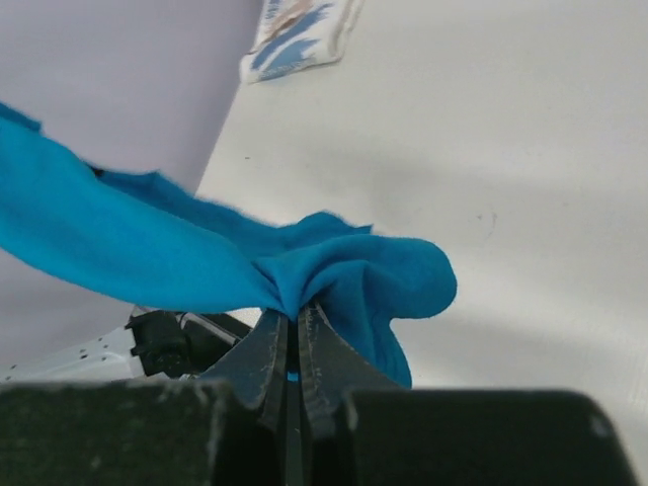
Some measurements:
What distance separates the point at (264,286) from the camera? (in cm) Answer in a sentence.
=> It's 13.7 centimeters away.
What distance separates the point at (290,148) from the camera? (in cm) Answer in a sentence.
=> It's 72.5 centimeters away.
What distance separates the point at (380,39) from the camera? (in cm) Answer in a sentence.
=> It's 66.9 centimeters away.
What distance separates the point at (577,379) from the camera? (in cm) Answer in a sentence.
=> It's 40.2 centimeters away.
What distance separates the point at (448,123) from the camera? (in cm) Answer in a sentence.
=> It's 55.6 centimeters away.
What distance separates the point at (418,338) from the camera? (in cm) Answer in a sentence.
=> It's 50.1 centimeters away.
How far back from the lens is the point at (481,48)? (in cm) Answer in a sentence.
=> It's about 55.7 centimeters away.
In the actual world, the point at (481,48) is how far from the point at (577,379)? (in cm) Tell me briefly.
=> 39.7 centimeters
